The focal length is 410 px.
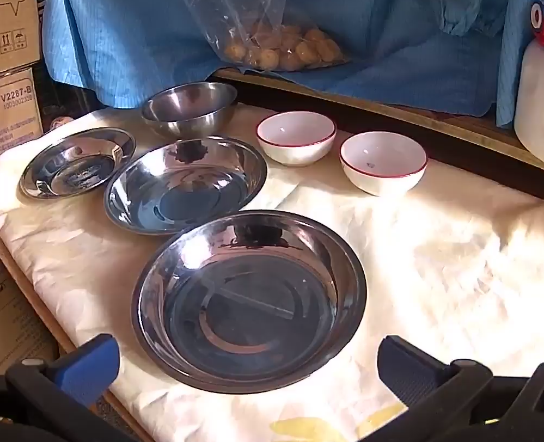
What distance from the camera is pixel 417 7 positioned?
0.396 meters

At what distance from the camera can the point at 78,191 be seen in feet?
1.459

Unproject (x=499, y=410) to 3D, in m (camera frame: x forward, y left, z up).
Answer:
(0.074, -0.053, -0.042)

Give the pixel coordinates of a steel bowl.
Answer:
(190, 108)

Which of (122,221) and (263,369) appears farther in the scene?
(122,221)

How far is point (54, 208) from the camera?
1.400 ft

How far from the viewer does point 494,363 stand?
23.5cm

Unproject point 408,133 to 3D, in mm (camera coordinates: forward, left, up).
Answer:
(415, -149, 96)

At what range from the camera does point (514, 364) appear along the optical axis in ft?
0.759

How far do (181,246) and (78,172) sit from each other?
0.849ft

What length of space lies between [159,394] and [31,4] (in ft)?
1.736

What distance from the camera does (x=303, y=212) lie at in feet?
1.246

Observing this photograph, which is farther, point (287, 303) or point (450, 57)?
point (450, 57)

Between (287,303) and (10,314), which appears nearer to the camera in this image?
(287,303)

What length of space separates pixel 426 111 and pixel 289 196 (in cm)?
17.0

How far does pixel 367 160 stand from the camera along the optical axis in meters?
0.415

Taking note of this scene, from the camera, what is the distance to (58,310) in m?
0.291

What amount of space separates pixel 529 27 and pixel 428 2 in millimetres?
146
